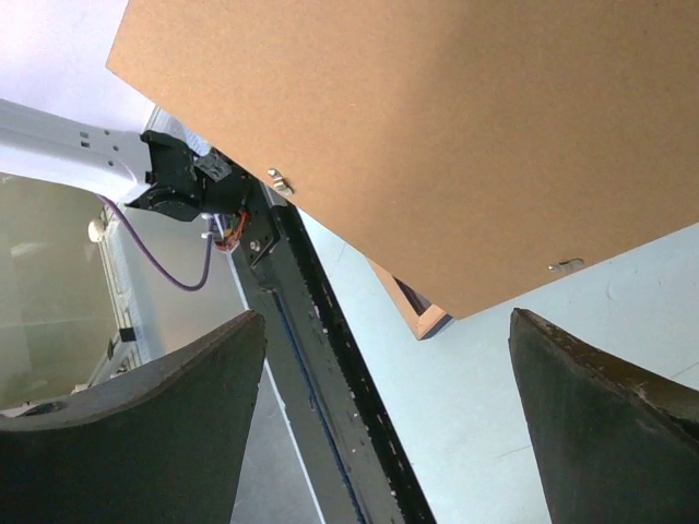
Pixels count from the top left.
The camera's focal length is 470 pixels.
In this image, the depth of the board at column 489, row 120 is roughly 0.247 m.
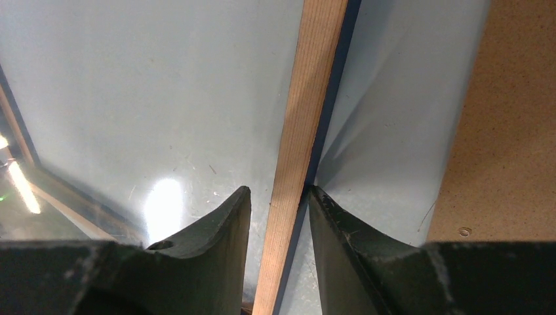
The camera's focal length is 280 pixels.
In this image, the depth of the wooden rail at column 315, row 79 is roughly 0.112 m.
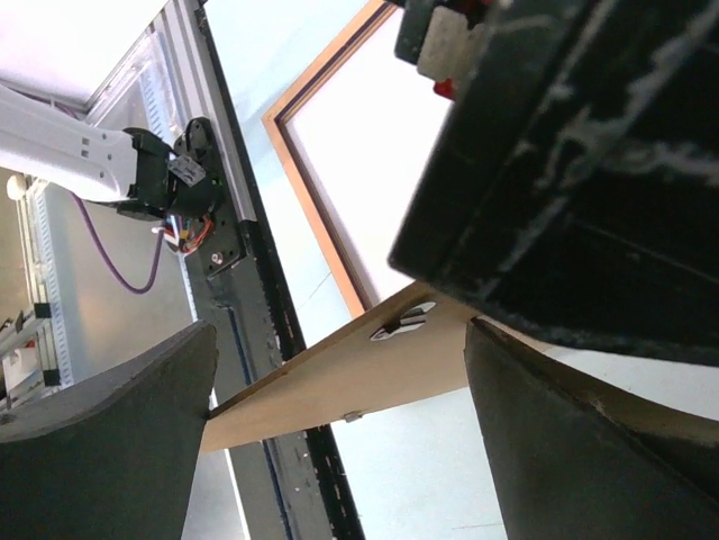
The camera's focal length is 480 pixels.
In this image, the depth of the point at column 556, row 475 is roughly 0.088 m.
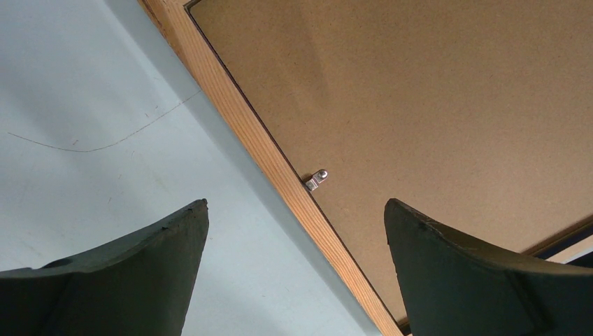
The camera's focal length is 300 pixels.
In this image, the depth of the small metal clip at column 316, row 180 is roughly 0.201 m.
